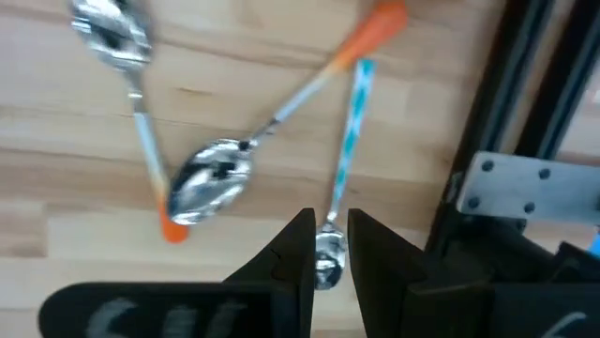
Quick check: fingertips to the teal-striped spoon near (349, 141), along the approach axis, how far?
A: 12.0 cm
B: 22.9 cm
A
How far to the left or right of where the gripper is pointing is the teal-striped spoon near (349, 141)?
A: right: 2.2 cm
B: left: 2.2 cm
A
